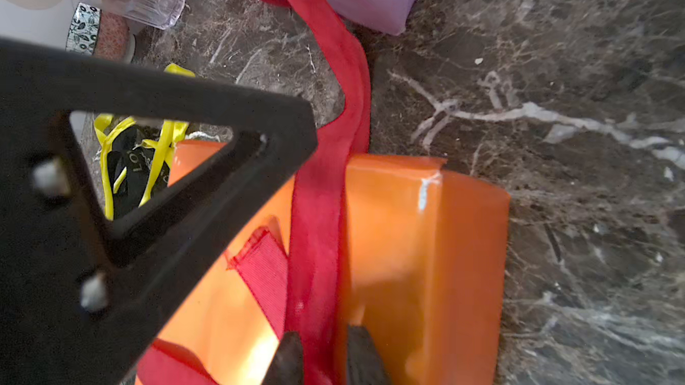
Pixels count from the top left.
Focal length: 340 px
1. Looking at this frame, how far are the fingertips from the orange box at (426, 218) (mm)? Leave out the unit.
43
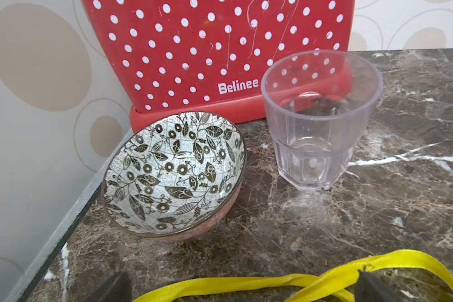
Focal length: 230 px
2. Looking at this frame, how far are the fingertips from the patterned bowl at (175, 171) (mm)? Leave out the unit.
156
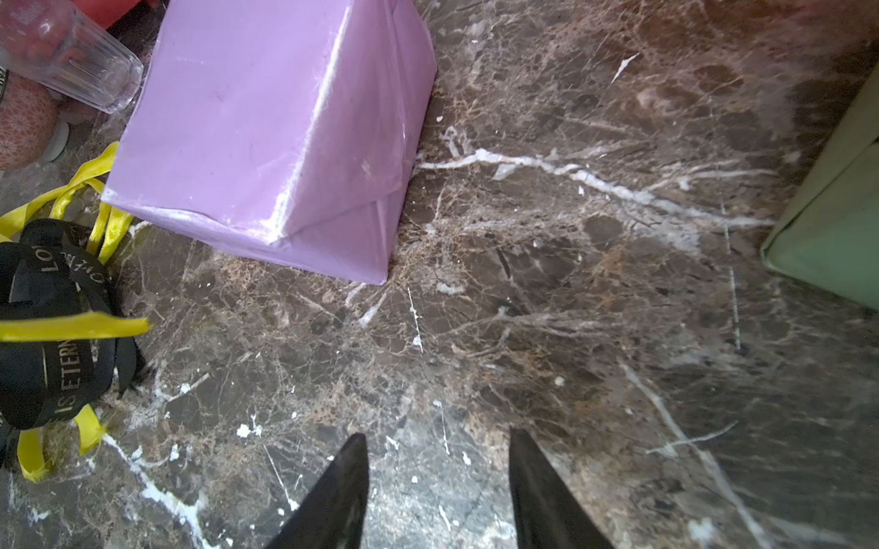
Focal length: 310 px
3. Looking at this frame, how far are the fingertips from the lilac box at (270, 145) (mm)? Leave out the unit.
123
